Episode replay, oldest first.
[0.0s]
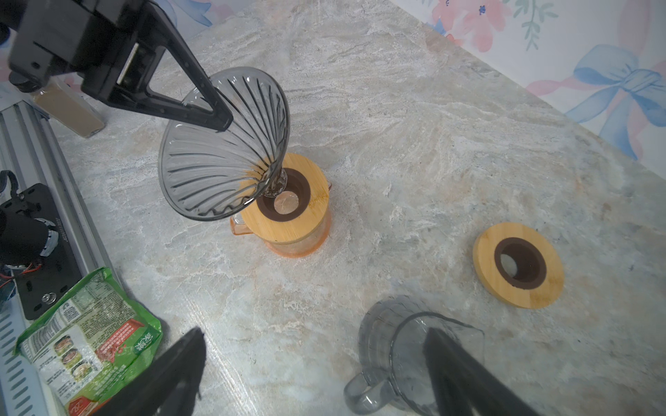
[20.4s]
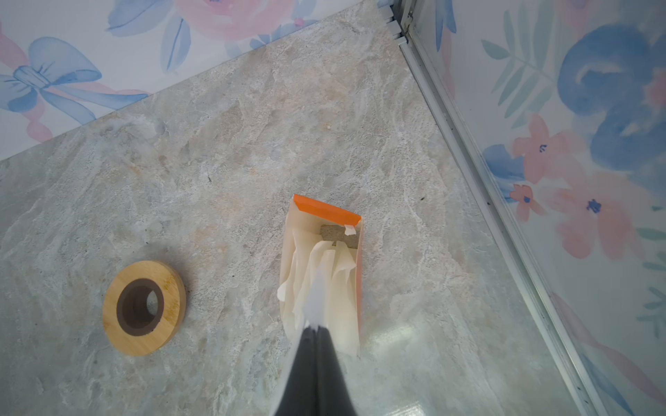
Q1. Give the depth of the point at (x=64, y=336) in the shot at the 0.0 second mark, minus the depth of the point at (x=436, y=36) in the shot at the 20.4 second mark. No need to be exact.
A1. -0.07 meters

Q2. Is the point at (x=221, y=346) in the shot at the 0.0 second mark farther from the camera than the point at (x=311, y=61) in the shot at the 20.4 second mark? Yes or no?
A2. No

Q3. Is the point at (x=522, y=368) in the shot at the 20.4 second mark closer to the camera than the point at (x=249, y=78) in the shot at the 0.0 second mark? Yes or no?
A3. No

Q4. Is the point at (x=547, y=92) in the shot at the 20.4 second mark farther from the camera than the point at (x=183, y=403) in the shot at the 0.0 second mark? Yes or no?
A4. Yes

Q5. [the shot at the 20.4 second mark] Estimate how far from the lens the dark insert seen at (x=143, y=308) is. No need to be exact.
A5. About 0.30 meters

